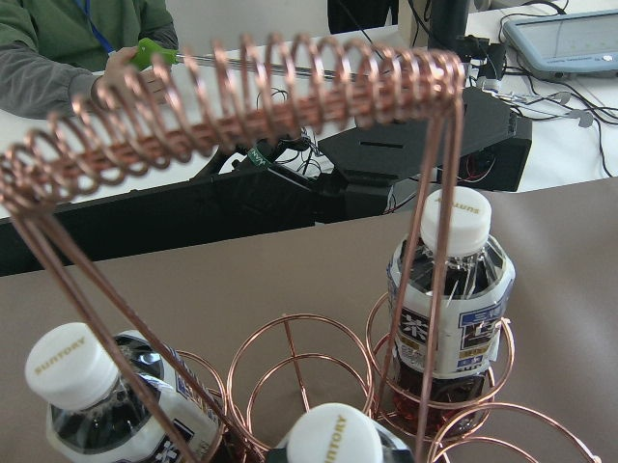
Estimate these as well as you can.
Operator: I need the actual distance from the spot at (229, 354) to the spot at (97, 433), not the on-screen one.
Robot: 0.221 m.
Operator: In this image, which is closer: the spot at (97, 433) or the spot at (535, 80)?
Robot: The spot at (97, 433).
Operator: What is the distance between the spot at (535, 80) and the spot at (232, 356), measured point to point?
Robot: 0.766 m.
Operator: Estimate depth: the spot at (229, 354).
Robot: 0.403 m.
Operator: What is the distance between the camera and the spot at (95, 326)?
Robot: 0.108 m.
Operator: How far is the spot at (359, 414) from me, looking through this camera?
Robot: 0.151 m.
